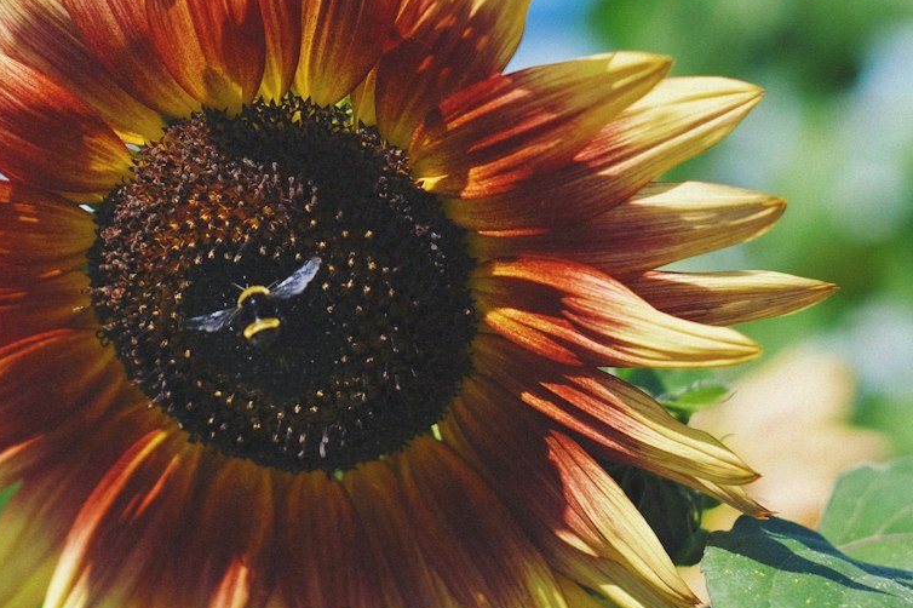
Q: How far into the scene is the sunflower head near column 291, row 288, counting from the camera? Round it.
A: Approx. 30 cm.
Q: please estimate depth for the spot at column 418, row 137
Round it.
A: Approx. 31 cm.
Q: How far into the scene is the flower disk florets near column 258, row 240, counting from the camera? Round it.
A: Approx. 33 cm.
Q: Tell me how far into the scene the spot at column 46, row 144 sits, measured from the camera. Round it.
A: Approx. 32 cm.
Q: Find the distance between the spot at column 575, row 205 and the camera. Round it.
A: Approx. 30 cm.
